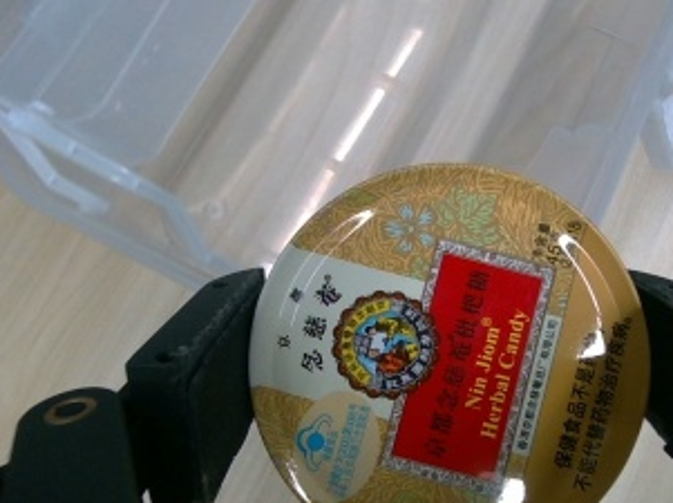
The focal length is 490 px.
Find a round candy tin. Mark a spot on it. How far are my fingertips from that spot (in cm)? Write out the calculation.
Where the fingertips would meet: at (439, 300), depth ≈ 11.4 cm
Round candy tin: at (448, 352), depth ≈ 8.1 cm
Ahead = object depth - fingertip depth = 8.1 - 11.4 = -3.3 cm
Right of the fingertips ≈ -0.1 cm
Down from the fingertips ≈ 0.6 cm
Distance = √(ahead² + right² + down²) = √((-3.3)² + (-0.1)² + 0.6²) = 3.4 cm
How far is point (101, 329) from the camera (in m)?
0.240
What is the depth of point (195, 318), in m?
0.078
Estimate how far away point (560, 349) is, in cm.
8.0
